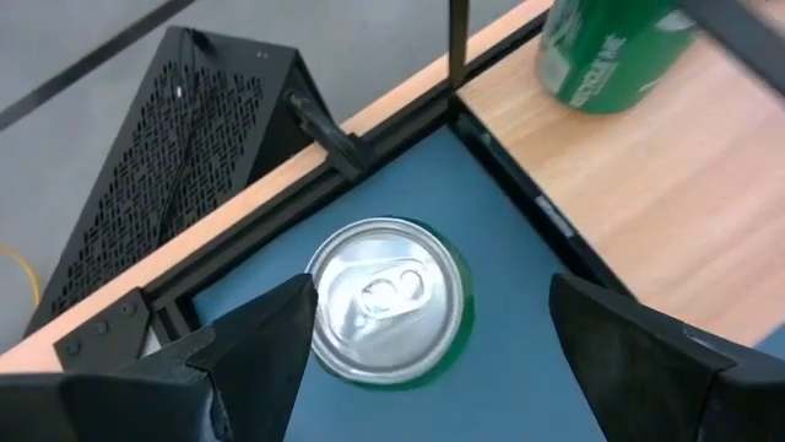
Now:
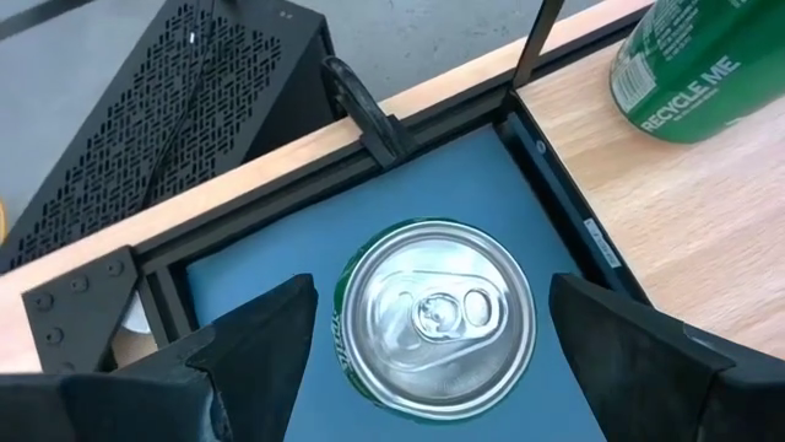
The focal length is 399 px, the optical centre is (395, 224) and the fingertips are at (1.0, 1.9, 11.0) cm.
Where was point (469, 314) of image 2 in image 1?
[405, 291]
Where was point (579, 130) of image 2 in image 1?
[518, 117]
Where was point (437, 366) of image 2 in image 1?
[382, 338]
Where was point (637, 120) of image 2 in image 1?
[565, 100]
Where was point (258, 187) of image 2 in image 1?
[243, 218]
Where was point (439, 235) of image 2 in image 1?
[374, 230]
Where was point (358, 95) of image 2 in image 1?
[318, 121]
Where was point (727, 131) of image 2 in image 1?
[649, 97]
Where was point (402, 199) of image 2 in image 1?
[375, 206]
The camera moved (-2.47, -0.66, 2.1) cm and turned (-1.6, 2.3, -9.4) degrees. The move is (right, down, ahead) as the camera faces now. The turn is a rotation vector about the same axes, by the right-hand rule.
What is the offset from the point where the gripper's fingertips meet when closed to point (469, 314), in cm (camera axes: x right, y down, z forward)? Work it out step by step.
Match in image 1: (405, 291)
Lens distortion: small
Without the rotation = (405, 291) rotated by (1.6, -2.3, 9.4) degrees = (379, 279)
Parallax in x = 379 - 469 = -90 px
Pixels from centre = 379 - 395 = -16 px
Depth = (focal length * move right - pixels from centre * move ahead) / parallax = (399 * (-2.47) - (-16) * 2.1) / (-90) = (-985.53 - (-33.6)) / (-90) = -951.93 / (-90) = 10.6 cm
Right of the camera = (x - centre x) * depth / focal length = (469 - 395) * 10.6 / 399 = 2.0 cm
Down from the camera = (y - centre y) * depth / focal length = (314 - 224) * 10.6 / 399 = 2.4 cm
From the fingertips = (right, down, depth) - fingertips = (2.0, 2.4, 10.6) - (1.0, 1.9, 11.0) = (1.0, 0.5, -0.4) cm
Is that point where the fingertips would close? yes
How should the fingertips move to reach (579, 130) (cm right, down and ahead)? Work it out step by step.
Match in image 1: (518, 117)
Lens distortion: small
Without the rotation = (518, 117) rotated by (1.6, -2.3, 9.4) degrees = (518, 127)
Parallax in x = 518 - 579 = -61 px
Pixels from centre = 518 - 395 = 123 px
Depth = (focal length * move right - pixels from centre * move ahead) / parallax = (399 * (-2.47) - 123 * 2.1) / (-61) = (-985.53 - 258.3) / (-61) = -1243.83 / (-61) = 20.4 cm
Right of the camera = (x - centre x) * depth / focal length = (579 - 395) * 20.4 / 399 = 9.4 cm
Down from the camera = (y - centre y) * depth / focal length = (130 - 224) * 20.4 / 399 = -4.8 cm
From the fingertips = (right, down, depth) - fingertips = (9.4, -4.8, 20.4) - (1.0, 1.9, 11.0) = (8.4, -6.7, 9.4) cm
Is that point where the fingertips would close? no
